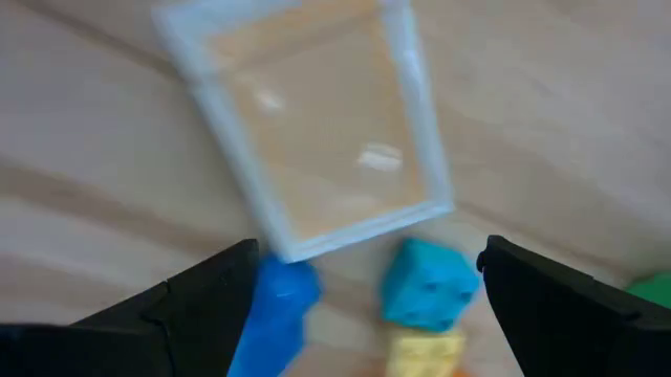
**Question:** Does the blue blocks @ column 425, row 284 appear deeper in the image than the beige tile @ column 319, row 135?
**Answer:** Yes

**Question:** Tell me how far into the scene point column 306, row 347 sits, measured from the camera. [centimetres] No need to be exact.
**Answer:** Around 17 centimetres

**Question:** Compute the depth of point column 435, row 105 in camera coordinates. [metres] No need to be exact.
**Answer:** Around 0.12 metres

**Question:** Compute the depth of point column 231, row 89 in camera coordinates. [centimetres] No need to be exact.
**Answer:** Around 10 centimetres

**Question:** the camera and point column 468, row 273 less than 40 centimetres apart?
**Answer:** Yes

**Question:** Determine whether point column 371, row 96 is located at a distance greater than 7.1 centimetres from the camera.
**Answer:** Yes

